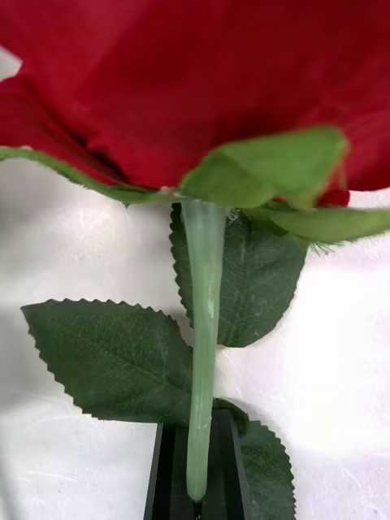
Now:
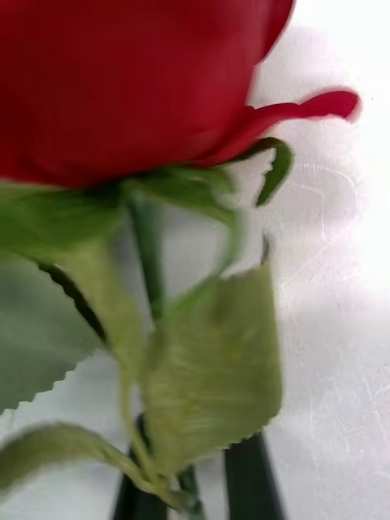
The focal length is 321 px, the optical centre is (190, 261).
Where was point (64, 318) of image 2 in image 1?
out of view
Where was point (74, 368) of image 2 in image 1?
out of view
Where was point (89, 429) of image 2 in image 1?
out of view
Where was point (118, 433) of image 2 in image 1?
out of view
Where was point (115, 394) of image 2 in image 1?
out of view
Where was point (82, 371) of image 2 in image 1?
out of view
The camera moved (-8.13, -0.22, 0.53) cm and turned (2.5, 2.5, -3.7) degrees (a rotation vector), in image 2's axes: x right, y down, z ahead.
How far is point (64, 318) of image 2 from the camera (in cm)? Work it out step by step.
Match in image 1: out of view, so can't triangulate
Depth by eye ~ 9.2 cm
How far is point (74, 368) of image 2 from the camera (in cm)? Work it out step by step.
Match in image 1: out of view, so can't triangulate
Depth by eye ~ 9.4 cm
